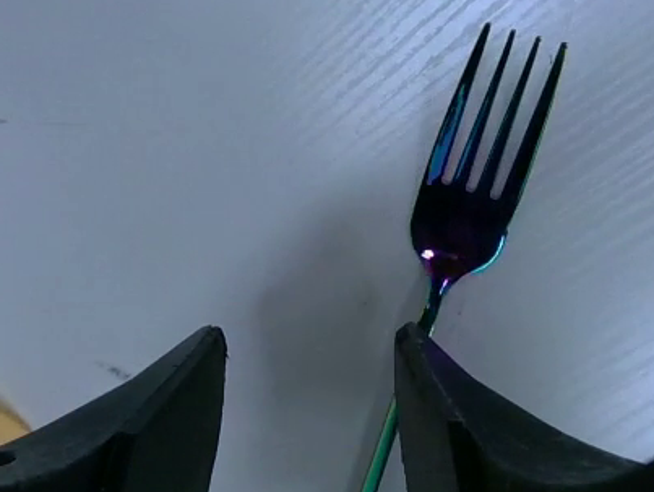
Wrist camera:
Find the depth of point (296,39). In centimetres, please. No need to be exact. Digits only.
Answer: 16
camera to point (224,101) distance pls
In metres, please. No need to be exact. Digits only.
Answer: 0.17
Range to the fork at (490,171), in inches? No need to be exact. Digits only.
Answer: 6
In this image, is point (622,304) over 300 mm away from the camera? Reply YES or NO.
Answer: NO
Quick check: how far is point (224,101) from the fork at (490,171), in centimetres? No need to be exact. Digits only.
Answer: 7
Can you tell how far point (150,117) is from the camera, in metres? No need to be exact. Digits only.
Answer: 0.17
